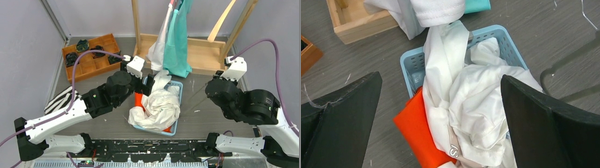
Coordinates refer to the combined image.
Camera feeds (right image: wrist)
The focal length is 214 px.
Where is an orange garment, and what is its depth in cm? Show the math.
Pixel: (419, 131)
Edge pixels: (406, 102), (437, 167)
Apparent size = √((437 − 406)² + (167 − 102)²) = 72 px
Real size ≈ 10.1 cm
Distance from the camera = focal length × real size ÷ apparent size = 214 × 10.1 ÷ 72 = 30.0 cm
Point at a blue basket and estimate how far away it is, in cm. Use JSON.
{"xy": [408, 61], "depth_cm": 39.5}
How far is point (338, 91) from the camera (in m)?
0.11
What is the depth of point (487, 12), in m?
0.53
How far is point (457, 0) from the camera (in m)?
0.21
